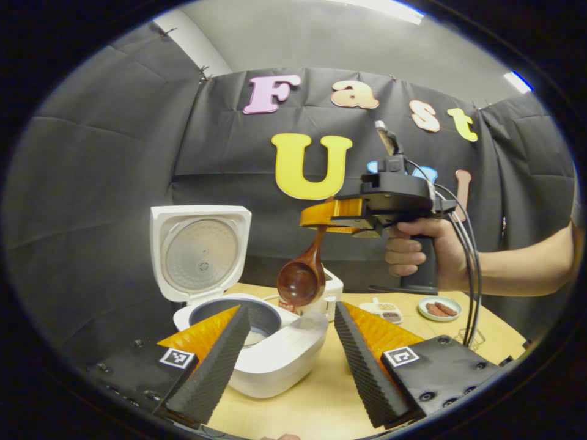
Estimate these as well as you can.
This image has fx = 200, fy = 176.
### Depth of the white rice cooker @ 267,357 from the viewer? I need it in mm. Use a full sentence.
In camera coordinates, the white rice cooker @ 267,357 has a depth of 232mm.

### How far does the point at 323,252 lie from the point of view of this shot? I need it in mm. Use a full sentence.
From the viewpoint of this photo, the point at 323,252 is 858mm away.

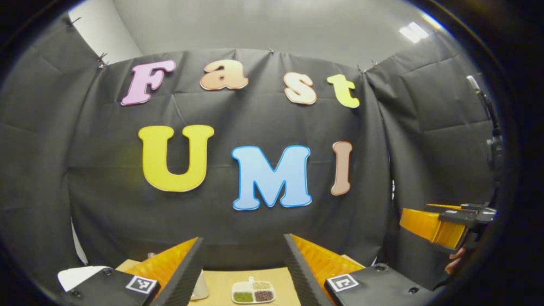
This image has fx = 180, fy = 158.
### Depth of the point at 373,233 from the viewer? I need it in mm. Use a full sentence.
In camera coordinates, the point at 373,233 has a depth of 695mm.

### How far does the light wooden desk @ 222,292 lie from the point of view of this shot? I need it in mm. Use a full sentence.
From the viewpoint of this photo, the light wooden desk @ 222,292 is 436mm away.

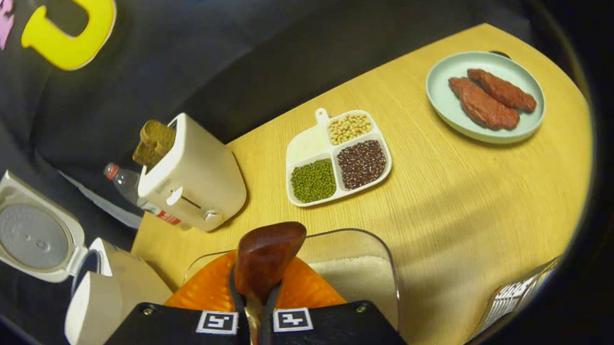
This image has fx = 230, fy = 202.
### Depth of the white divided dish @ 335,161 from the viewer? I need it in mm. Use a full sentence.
In camera coordinates, the white divided dish @ 335,161 has a depth of 338mm.

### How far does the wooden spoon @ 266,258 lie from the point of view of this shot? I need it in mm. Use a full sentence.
From the viewpoint of this photo, the wooden spoon @ 266,258 is 87mm away.

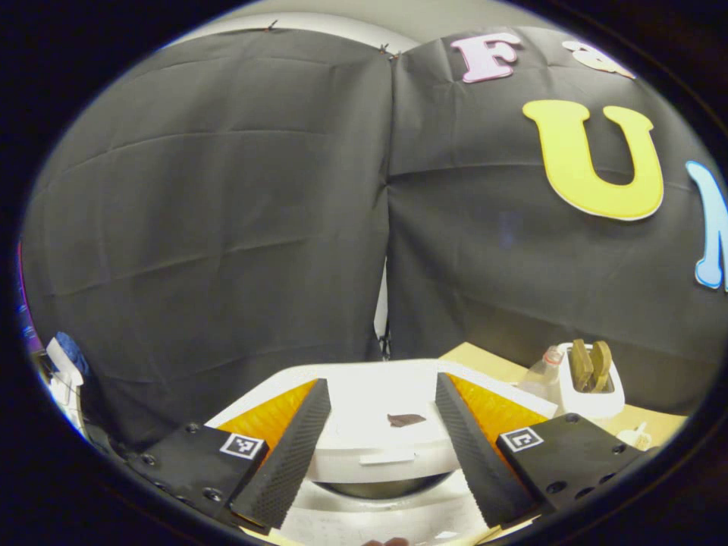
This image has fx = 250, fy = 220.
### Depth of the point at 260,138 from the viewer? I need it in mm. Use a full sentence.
In camera coordinates, the point at 260,138 has a depth of 437mm.

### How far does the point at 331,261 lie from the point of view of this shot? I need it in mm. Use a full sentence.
From the viewpoint of this photo, the point at 331,261 is 583mm away.

